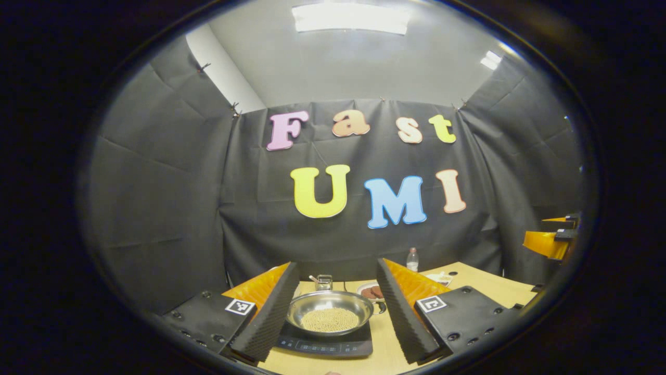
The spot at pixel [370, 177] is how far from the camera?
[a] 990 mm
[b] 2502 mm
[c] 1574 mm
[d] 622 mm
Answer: [a] 990 mm
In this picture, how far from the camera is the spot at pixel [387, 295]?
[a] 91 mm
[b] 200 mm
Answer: [a] 91 mm
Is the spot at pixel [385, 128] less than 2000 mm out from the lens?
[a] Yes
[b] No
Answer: [a] Yes
